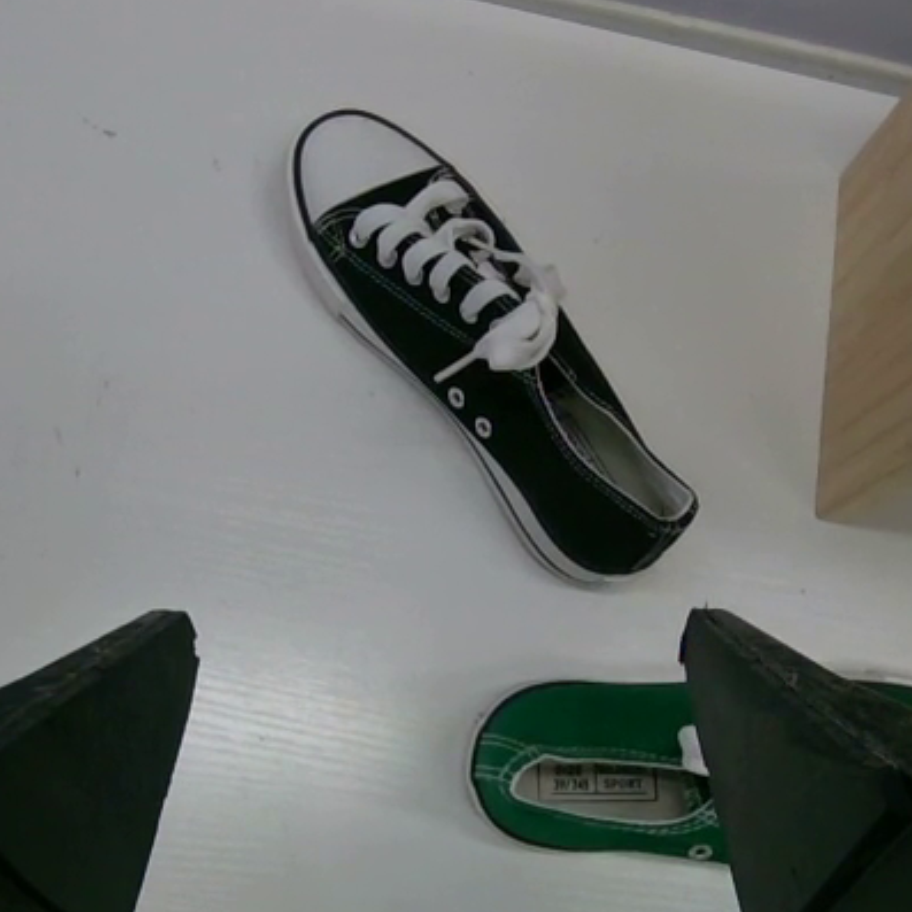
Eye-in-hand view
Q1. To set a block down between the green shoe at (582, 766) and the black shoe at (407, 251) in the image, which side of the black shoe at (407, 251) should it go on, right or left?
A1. right

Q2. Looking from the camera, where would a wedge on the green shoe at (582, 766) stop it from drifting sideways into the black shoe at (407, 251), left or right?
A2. left

